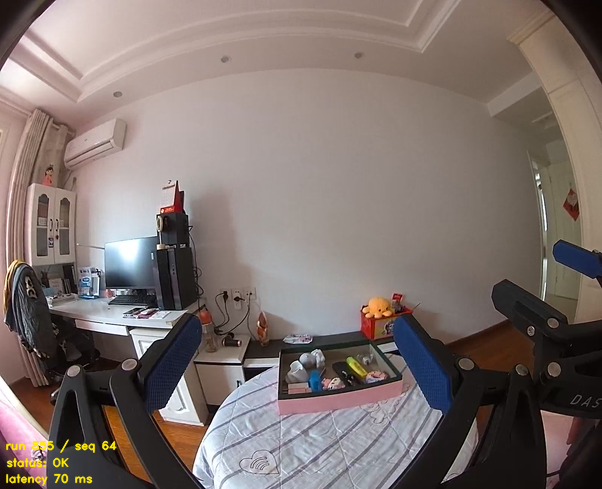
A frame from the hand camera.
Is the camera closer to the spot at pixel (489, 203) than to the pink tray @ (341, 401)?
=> no
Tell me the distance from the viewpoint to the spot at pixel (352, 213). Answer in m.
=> 1.61 metres
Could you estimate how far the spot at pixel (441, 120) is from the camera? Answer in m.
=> 1.66 metres
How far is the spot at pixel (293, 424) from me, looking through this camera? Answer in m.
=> 0.37 metres
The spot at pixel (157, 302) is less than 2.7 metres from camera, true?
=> yes
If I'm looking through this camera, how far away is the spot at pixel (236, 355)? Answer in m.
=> 1.25 metres
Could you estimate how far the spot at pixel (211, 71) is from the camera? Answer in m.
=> 1.48 metres
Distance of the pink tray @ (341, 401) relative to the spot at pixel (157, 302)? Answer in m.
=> 1.34 metres
